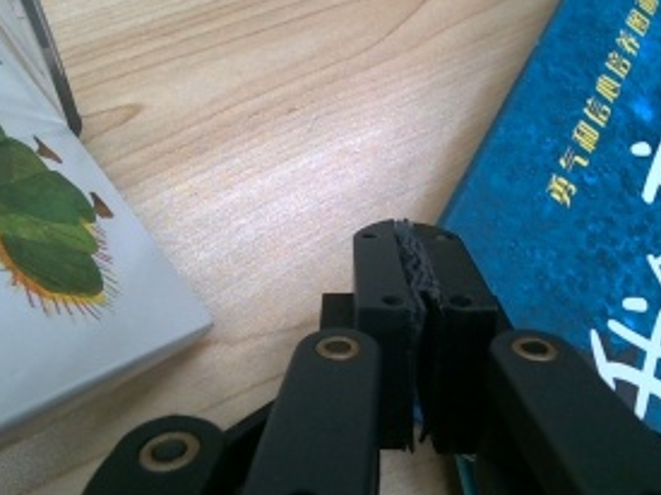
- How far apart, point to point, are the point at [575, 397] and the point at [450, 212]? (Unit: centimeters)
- Around 6.0 centimeters
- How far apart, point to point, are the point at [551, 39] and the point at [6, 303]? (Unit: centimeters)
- Around 14.2 centimeters
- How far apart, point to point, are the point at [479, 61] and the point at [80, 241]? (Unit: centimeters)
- Around 13.3 centimeters
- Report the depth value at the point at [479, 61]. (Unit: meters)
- Around 0.168 meters
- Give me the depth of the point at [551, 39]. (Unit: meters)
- Around 0.142 meters
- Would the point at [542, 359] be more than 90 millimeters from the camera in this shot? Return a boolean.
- False
